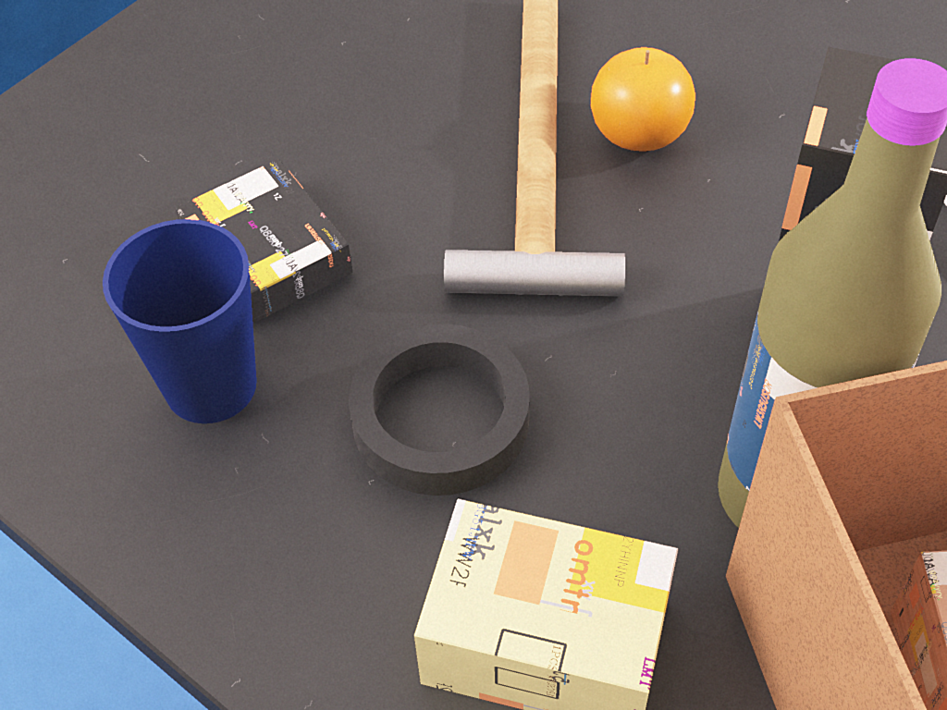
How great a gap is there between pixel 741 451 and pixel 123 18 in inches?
23.14

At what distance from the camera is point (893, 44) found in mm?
973

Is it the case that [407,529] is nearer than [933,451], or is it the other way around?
[933,451]

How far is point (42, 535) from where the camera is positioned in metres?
0.751

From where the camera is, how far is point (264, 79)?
0.966 meters

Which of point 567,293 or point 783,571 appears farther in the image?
point 567,293

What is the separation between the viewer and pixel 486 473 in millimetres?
756

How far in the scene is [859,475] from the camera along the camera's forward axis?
66.0 cm

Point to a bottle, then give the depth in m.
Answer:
(848, 273), 0.571 m

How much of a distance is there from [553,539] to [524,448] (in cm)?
10.9

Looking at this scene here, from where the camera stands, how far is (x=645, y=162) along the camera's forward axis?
0.909m

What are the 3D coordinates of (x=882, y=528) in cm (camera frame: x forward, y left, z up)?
(71.5, -21.6, -9.1)

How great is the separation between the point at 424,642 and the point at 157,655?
156 millimetres

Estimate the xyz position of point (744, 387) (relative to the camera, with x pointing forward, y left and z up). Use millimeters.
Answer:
(675, -135, -16)

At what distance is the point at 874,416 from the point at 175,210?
1.592ft

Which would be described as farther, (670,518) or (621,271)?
(621,271)

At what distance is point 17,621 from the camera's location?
1.645 meters

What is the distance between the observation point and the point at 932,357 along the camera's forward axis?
809mm
